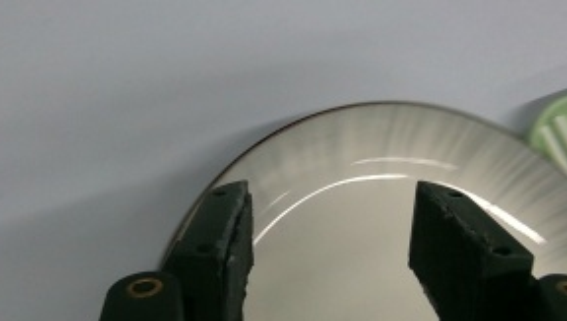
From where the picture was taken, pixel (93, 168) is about 17 centimetres away.
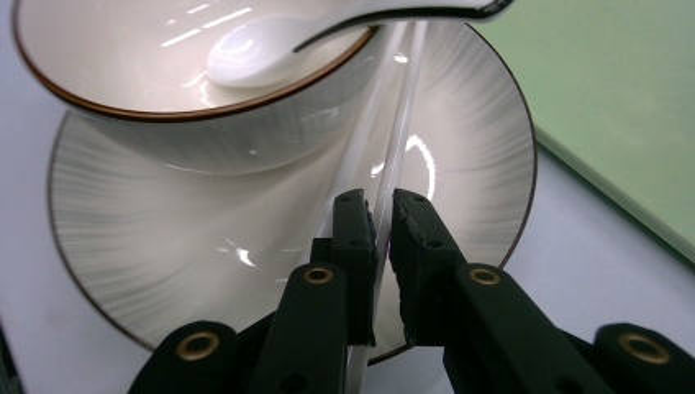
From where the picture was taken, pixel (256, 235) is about 14 centimetres away.
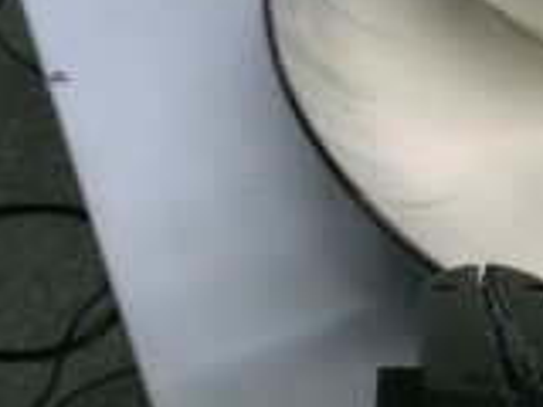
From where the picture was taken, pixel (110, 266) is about 16 centimetres away.
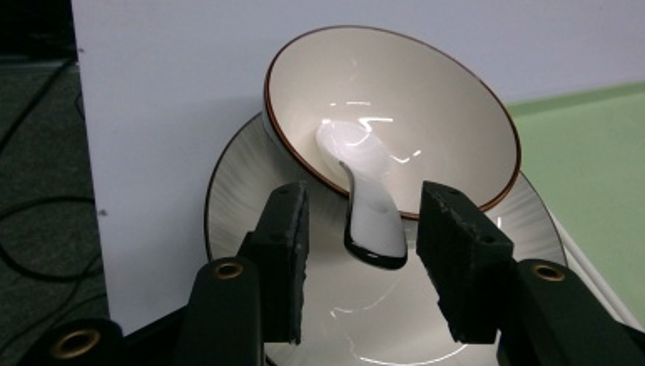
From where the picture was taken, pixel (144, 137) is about 21 centimetres away.
